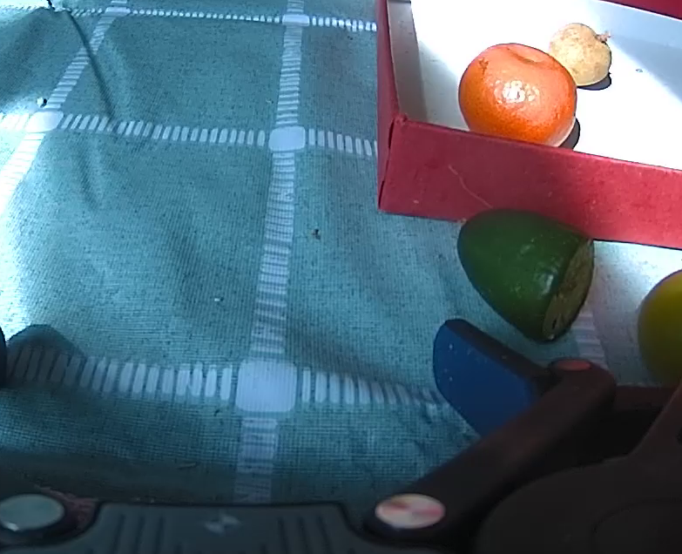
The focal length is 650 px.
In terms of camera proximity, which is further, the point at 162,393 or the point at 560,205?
the point at 560,205

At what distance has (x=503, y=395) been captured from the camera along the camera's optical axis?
0.12 meters

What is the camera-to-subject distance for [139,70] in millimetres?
247

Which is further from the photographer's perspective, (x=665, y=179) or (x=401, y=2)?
(x=401, y=2)

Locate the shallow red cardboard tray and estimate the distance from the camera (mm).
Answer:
(587, 192), 187 mm

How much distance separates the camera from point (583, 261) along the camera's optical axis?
164 mm

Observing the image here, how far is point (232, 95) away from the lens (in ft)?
0.80

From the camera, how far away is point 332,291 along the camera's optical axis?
0.585 feet

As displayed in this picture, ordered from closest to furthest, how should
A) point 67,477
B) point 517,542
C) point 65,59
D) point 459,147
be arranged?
point 517,542 → point 67,477 → point 459,147 → point 65,59

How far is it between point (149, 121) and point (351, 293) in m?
0.10

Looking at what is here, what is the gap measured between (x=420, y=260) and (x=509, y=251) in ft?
0.10

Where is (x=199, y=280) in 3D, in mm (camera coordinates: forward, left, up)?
(173, 38, -1)

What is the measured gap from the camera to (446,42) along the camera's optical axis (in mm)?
293

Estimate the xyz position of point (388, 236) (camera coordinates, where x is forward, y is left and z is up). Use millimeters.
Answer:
(195, -14, 12)

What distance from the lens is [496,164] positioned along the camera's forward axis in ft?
0.60

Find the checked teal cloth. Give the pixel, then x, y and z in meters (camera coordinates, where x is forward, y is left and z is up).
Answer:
[64,140], at (0.209, 0.096, 0.046)

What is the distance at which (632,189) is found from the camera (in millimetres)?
184

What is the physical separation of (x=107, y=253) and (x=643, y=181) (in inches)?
6.29
